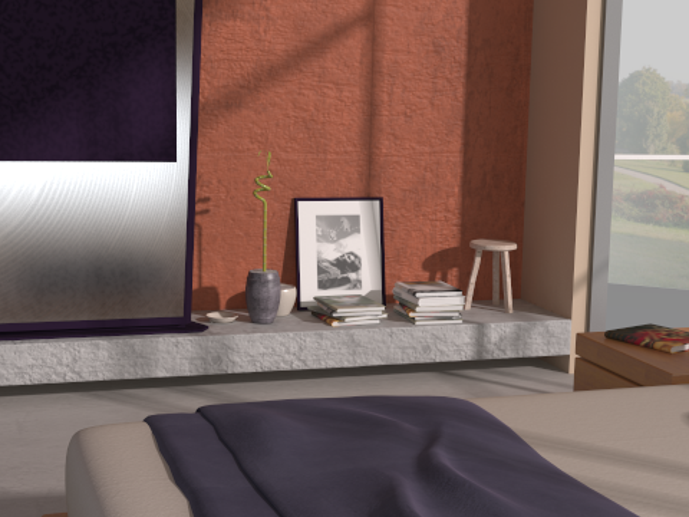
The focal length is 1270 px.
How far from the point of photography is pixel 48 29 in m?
5.43

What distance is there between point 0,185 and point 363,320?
1741 mm

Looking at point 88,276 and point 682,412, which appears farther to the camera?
point 88,276

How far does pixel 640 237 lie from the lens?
74.9 ft

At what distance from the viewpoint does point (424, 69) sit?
6.40 m

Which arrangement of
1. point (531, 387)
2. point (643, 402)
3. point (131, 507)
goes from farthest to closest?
point (531, 387) → point (643, 402) → point (131, 507)

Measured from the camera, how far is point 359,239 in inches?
251

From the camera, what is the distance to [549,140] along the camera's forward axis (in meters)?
6.40

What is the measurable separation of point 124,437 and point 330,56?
3467 mm

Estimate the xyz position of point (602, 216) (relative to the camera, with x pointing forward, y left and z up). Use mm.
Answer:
(6154, -1257, 206)

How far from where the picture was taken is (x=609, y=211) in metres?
6.16

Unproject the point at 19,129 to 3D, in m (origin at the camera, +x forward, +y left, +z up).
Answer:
(5.43, 1.37, 0.54)

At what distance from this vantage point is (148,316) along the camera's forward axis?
223 inches

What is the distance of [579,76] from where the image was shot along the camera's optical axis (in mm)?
6083

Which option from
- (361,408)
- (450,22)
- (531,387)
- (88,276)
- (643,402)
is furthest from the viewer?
(450,22)

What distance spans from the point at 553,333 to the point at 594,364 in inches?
71.7

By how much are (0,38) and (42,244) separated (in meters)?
0.88

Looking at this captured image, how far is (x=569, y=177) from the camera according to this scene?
621 centimetres

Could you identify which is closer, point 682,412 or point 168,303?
point 682,412

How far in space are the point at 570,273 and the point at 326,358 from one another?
130 centimetres

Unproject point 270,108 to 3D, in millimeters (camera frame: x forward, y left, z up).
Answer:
(6193, 357, 729)

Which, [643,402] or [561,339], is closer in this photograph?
[643,402]

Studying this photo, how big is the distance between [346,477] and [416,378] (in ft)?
11.1
